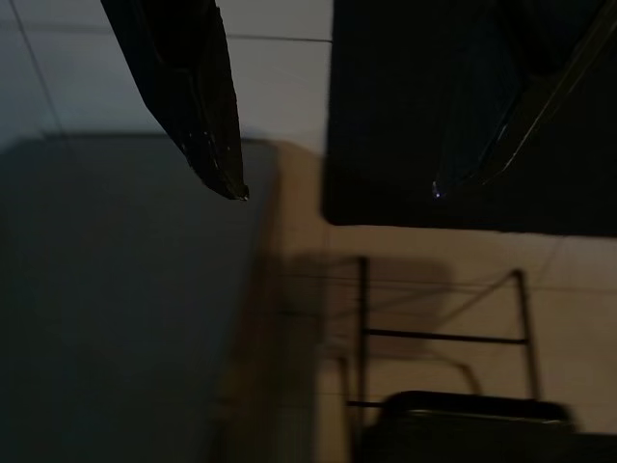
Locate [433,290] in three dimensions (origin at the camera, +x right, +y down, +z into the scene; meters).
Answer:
(0.315, 0.130, 0.963)

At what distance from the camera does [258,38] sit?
65.1 centimetres

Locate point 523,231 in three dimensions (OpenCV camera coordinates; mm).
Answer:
(479, -19, 841)

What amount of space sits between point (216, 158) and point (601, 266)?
108.0cm

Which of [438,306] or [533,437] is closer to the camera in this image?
[533,437]

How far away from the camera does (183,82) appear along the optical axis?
0.221ft

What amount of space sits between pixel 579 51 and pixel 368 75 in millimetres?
661

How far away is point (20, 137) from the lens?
2.665ft

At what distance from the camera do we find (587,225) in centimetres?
82.5

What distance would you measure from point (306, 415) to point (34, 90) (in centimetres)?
87.4

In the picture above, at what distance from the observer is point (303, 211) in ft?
2.795

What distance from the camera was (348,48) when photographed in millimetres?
642

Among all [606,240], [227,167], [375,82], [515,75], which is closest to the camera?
[515,75]

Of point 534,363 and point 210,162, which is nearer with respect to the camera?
point 210,162

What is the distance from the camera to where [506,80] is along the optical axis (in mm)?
72

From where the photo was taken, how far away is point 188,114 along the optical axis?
73 millimetres

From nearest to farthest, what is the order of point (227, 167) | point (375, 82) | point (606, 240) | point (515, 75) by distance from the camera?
point (515, 75) < point (227, 167) < point (375, 82) < point (606, 240)

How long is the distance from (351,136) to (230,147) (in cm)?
68.1

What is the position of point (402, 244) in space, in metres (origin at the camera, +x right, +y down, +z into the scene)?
(0.217, 0.012, 0.884)

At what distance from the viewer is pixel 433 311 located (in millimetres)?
1006

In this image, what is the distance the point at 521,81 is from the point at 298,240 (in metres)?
0.832

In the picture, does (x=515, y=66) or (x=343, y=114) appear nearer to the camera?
(x=515, y=66)

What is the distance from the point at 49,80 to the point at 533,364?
116.0 cm
